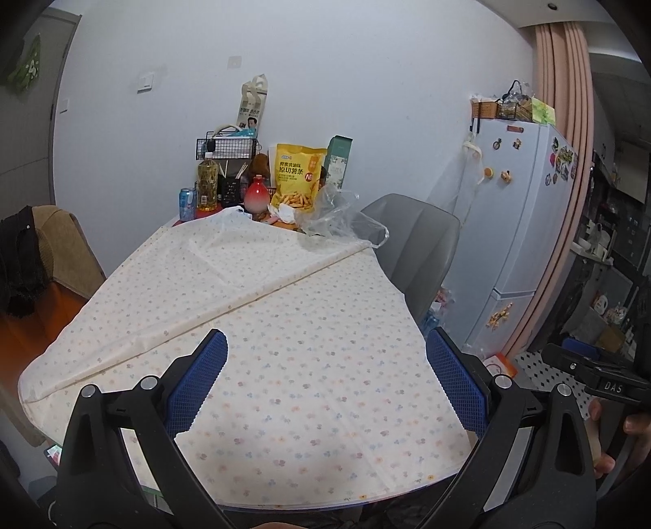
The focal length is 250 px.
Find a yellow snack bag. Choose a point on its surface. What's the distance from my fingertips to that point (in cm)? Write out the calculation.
Where the fingertips would meet: pixel (324, 326), depth ≈ 13.1 cm
Yellow snack bag: pixel (297, 166), depth ≈ 92.8 cm
Ahead = object depth - fingertip depth = 92.8 - 13.1 = 79.7 cm
Right of the fingertips ≈ -10.9 cm
Down from the fingertips ≈ -40.4 cm
Distance = sqrt(ahead^2 + right^2 + down^2) = sqrt(79.7^2 + (-10.9)^2 + (-40.4)^2) = 90.0 cm
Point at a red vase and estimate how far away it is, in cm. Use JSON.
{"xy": [256, 199], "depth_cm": 90.7}
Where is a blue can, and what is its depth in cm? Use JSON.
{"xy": [186, 197], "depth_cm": 72.7}
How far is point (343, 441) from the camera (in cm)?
24.2
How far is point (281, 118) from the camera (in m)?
1.02
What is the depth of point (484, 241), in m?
1.10
